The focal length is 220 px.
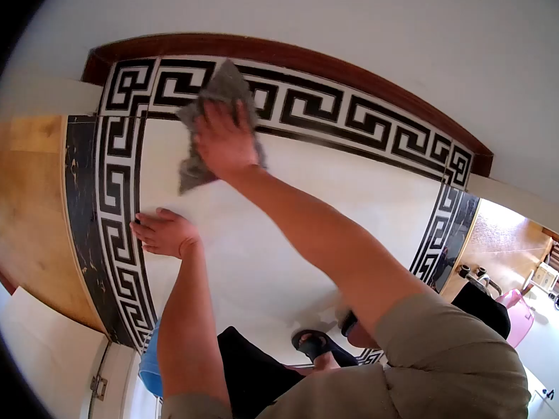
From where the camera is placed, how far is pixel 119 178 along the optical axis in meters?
0.396

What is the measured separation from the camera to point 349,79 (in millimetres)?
368

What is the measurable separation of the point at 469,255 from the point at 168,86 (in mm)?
1224

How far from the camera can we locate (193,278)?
338 mm

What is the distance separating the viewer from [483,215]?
23.98 inches

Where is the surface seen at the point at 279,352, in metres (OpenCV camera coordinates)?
(-0.018, 0.499, 0.646)

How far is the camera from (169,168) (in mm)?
399

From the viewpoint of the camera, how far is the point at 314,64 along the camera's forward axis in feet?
1.127

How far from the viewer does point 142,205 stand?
422 millimetres

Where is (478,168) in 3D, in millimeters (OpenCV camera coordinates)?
(652, -137, 491)

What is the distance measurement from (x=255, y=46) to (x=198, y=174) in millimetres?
269

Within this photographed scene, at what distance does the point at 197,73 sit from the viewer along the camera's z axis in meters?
0.345

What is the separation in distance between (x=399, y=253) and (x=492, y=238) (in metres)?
0.642

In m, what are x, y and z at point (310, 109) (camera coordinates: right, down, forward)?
(0.057, -0.199, 0.402)

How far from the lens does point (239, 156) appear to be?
36.6cm
